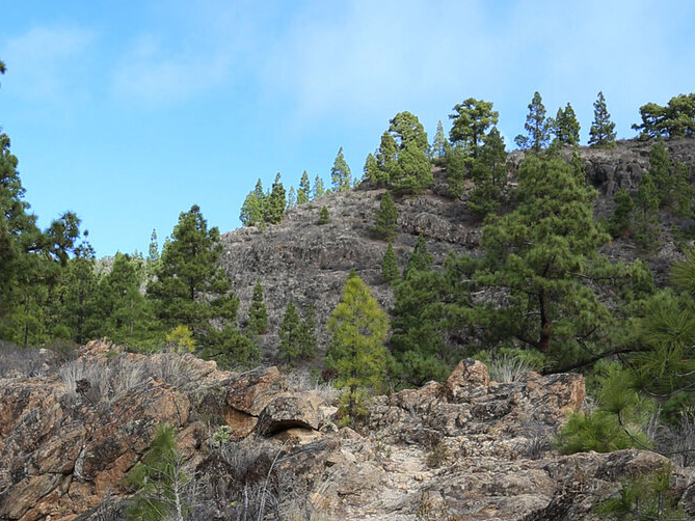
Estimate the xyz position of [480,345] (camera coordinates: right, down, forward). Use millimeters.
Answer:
(3365, 2217, 20302)

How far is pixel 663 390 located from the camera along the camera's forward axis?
6.55 m

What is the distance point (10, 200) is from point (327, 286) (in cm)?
3582

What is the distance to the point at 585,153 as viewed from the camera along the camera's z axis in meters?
77.9

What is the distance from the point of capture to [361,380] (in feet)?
51.1

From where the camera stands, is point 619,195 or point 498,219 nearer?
point 498,219

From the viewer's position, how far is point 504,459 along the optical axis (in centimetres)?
1116

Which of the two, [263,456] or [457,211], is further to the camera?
[457,211]

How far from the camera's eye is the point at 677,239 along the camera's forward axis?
158 ft

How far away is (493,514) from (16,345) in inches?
553

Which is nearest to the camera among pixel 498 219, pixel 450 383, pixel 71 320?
pixel 450 383

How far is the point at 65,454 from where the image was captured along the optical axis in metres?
9.55

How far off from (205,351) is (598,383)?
15.7 meters

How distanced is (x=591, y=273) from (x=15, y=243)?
44.2 ft

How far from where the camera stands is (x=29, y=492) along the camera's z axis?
9166 mm

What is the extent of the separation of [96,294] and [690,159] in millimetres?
59101

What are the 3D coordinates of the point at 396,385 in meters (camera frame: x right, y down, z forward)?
(1.15, 3.22, 19.53)

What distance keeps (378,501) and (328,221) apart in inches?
2209

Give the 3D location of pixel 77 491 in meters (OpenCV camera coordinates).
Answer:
(-3.52, 3.02, 9.17)

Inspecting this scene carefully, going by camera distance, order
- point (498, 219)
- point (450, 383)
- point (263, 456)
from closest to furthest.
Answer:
point (263, 456) < point (450, 383) < point (498, 219)

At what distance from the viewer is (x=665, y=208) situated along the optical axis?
59186 mm

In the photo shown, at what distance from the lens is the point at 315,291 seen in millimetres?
51097
